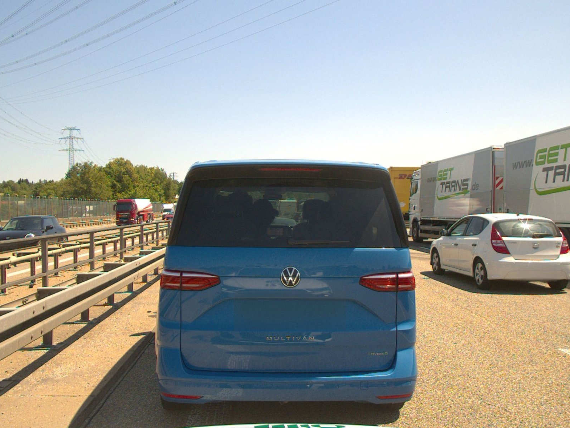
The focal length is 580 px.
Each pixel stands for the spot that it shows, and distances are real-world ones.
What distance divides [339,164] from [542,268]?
874 centimetres

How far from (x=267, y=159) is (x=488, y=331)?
454cm

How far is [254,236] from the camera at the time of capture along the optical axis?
12.8ft

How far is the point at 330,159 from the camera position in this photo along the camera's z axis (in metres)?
4.24

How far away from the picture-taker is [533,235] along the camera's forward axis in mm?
11253

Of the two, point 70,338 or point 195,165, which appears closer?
point 195,165

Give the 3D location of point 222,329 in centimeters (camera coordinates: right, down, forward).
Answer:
(-42, 73, 381)

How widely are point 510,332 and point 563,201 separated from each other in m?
9.37

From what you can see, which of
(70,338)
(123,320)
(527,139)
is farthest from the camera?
(527,139)

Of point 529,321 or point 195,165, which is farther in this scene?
point 529,321

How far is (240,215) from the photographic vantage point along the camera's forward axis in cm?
398

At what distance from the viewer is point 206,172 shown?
3832 millimetres

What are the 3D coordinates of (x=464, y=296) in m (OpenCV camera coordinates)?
(3.24, 1.42, 10.48)

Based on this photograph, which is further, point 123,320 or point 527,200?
point 527,200

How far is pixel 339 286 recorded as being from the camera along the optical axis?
3.79 meters

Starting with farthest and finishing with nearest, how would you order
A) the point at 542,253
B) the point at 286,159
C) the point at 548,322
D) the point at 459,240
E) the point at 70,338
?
the point at 459,240
the point at 542,253
the point at 548,322
the point at 70,338
the point at 286,159

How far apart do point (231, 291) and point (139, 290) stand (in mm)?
6753

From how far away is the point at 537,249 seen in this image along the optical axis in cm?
1124

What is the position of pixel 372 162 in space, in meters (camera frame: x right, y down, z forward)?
(0.65, -0.36, 4.29)

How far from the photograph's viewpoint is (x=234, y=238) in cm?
381

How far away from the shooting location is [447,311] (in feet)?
29.3

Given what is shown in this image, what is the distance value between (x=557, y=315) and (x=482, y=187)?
12.6 m

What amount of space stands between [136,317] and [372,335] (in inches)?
184
